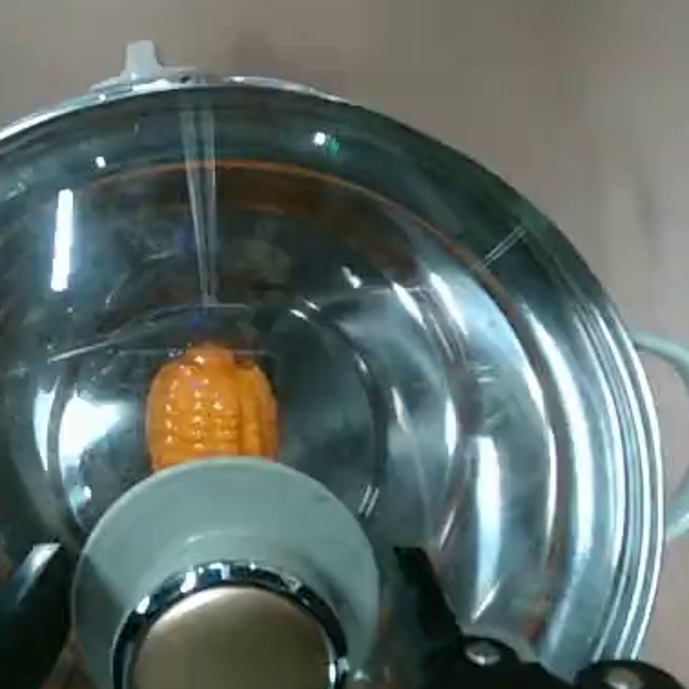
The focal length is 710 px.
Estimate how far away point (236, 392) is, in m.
0.234
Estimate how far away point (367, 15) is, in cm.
30.3
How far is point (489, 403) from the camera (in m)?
0.206
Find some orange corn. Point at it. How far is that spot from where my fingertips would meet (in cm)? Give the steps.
Where the fingertips would meet: pixel (231, 571), depth ≈ 15.6 cm
Orange corn: pixel (212, 405), depth ≈ 23.2 cm
Forward = object depth - fingertip depth = 23.2 - 15.6 = 7.6 cm
Right of the fingertips ≈ -1.0 cm
Down from the fingertips ≈ -3.0 cm
Straight-line distance = √(forward² + right² + down²) = √(7.6² + (-1.0)² + (-3.0)²) = 8.2 cm
